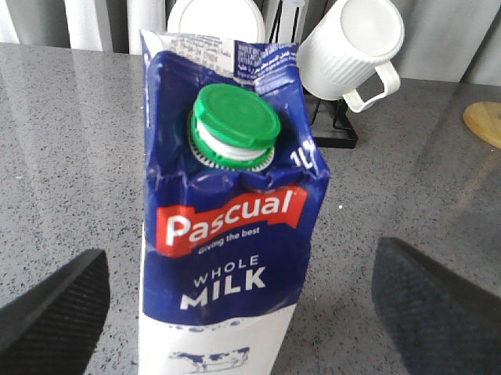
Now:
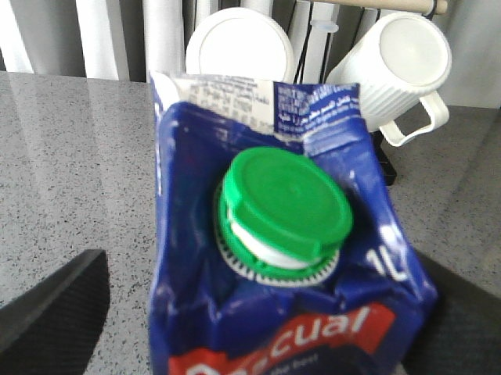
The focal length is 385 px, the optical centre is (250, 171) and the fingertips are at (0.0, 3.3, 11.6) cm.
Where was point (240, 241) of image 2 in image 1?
[204, 142]
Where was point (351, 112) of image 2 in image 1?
[288, 62]
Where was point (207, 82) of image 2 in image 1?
[184, 38]
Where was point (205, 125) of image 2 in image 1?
[182, 68]
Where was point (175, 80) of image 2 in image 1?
[160, 36]
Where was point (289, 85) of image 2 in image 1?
[246, 43]
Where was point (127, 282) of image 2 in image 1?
[117, 226]
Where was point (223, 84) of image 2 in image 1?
[196, 41]
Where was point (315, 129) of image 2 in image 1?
[263, 75]
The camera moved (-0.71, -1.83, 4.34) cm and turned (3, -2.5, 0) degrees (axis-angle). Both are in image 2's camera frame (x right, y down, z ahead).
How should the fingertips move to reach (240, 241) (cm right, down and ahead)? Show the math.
In image 1: (204, 142)
Lens distortion: small
With the camera's turn undone = (204, 142) rotated by (-3, 2.5, 0) degrees = (221, 162)
Parallax in y = 162 - 241 = -79 px
Pixels from centre = 162 - 171 = -9 px
Depth = (focal length * move down - pixels from centre * move ahead) / parallax = (385 * (-1.83) - (-9) * 4.34) / (-79) = (-704.55 - (-39.06)) / (-79) = -665.49 / (-79) = 8.4 cm
Right of the camera = (x - centre x) * depth / focal length = (240 - 250) * 8.4 / 385 = -0.2 cm
Down from the camera = (y - centre y) * depth / focal length = (241 - 171) * 8.4 / 385 = 1.5 cm
From the fingertips = (right, down, depth) - fingertips = (-0.2, 1.5, 8.4) - (0.0, 3.3, 11.6) = (-0.2, -1.8, -3.2) cm
Between the fingers? no
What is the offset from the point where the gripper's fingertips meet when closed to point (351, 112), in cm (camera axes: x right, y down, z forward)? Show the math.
In image 1: (288, 62)
Lens distortion: small
With the camera's turn undone = (288, 62) rotated by (-3, 2.5, 0) degrees = (304, 83)
Parallax in x = 304 - 351 = -47 px
Pixels from centre = 304 - 250 = 54 px
Depth = (focal length * move right - pixels from centre * move ahead) / parallax = (385 * (-0.71) - 54 * 4.34) / (-47) = (-273.35 - 234.36) / (-47) = -507.71 / (-47) = 10.8 cm
Right of the camera = (x - centre x) * depth / focal length = (351 - 250) * 10.8 / 385 = 2.8 cm
Down from the camera = (y - centre y) * depth / focal length = (112 - 171) * 10.8 / 385 = -1.7 cm
From the fingertips = (right, down, depth) - fingertips = (2.8, -1.7, 10.8) - (0.0, 3.3, 11.6) = (2.8, -5.0, -0.8) cm
Between the fingers? no
